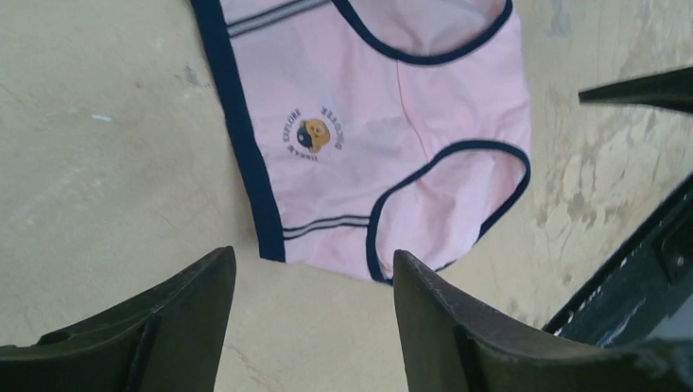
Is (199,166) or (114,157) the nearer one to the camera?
(114,157)

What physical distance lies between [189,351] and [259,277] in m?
0.177

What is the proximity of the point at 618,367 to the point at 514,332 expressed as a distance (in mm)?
39

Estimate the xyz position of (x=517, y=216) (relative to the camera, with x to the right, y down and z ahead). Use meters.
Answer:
(0.152, 0.018, 0.368)

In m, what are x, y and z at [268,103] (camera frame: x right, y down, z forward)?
(-0.049, -0.058, 0.254)

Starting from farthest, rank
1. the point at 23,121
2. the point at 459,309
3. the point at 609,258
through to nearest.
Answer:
the point at 609,258, the point at 23,121, the point at 459,309

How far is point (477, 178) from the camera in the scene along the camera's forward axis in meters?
0.314

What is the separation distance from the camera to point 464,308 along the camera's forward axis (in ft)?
0.296

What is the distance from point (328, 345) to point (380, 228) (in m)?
0.098

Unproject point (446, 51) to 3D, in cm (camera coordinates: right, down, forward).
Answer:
(7.2, -10.5, 29.6)

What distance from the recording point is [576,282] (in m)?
0.423

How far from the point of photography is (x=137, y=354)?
7.2cm

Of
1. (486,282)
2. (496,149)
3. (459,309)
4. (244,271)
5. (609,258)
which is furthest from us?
(609,258)

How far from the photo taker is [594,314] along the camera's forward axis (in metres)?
0.438

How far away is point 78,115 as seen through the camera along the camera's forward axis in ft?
0.694

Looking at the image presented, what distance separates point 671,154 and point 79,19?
0.554m

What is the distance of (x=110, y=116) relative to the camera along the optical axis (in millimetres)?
218

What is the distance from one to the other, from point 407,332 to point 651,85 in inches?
6.27

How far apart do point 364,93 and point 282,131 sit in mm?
64

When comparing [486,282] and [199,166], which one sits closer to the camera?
[199,166]

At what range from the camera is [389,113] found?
0.292 meters

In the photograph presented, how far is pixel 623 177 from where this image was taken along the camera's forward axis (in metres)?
0.423
